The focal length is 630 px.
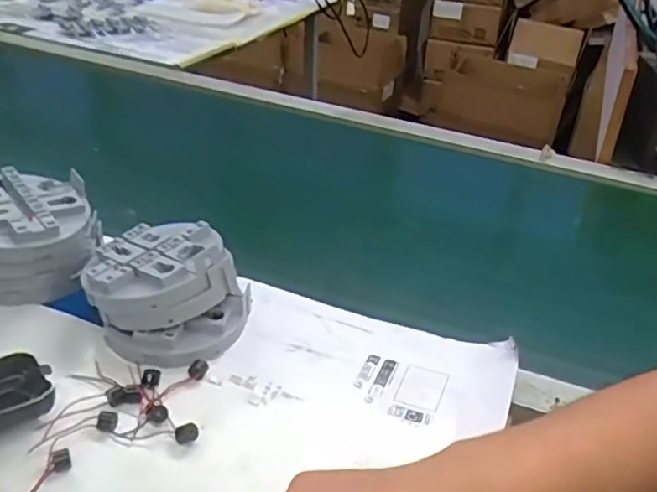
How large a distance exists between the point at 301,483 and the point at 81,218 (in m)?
0.315

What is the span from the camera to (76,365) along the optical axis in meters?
0.466

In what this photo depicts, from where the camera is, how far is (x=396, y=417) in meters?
0.432

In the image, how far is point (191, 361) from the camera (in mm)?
459

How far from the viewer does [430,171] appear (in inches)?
35.32

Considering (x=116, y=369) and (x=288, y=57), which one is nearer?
(x=116, y=369)

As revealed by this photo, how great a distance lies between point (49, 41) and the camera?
1078 mm

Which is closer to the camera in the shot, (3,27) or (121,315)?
(121,315)

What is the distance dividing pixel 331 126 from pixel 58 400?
584mm

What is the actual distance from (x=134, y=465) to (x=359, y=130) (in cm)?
60.3

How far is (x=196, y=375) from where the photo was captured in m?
0.452

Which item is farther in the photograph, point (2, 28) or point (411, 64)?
point (411, 64)

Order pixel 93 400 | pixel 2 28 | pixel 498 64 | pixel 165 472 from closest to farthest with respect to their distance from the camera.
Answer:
1. pixel 165 472
2. pixel 93 400
3. pixel 2 28
4. pixel 498 64

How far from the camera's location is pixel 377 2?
2.516 metres

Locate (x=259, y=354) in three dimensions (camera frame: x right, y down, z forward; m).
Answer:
(-0.051, 0.081, 0.476)

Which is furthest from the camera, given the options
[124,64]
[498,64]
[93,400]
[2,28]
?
[498,64]

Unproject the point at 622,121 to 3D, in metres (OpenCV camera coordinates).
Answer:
(0.399, -0.170, 0.832)

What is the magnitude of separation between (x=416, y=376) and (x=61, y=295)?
284 millimetres

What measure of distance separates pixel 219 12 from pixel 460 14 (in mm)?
1294

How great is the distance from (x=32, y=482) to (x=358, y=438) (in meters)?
0.196

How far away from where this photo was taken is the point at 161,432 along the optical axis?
0.410 meters

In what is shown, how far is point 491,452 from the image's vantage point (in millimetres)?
292

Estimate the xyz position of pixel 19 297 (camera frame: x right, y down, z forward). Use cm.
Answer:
(-23.5, 3.9, 50.1)
